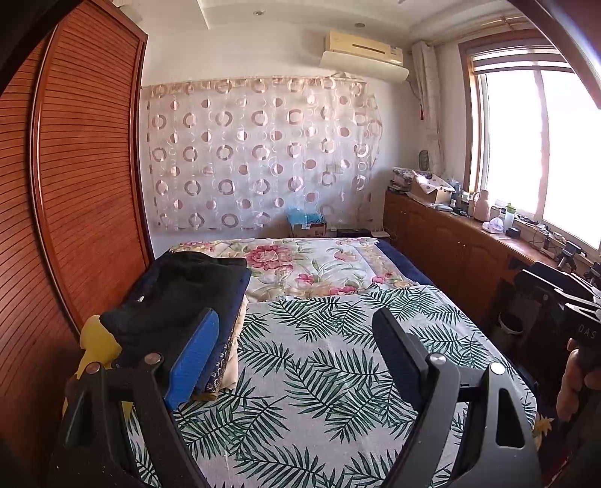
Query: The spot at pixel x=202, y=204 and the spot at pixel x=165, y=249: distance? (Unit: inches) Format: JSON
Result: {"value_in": 24.4}
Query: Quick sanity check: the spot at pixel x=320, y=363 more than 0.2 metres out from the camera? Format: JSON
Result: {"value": true}
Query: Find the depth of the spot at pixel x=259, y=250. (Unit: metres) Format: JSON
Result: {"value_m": 1.344}
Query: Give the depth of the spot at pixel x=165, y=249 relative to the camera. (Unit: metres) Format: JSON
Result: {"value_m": 2.053}
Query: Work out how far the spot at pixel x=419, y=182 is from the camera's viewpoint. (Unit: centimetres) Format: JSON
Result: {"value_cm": 163.3}
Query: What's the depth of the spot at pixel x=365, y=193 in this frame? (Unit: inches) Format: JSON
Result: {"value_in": 82.2}
